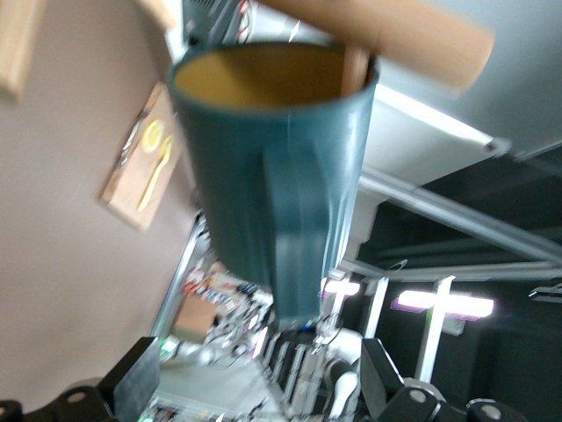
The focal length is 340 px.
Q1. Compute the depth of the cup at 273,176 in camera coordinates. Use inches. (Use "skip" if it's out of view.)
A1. 5.0 inches.

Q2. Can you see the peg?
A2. Yes.

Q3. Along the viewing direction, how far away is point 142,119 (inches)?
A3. 23.4 inches.

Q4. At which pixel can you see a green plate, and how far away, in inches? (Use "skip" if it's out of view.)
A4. skip

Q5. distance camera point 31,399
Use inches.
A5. 22.9 inches.

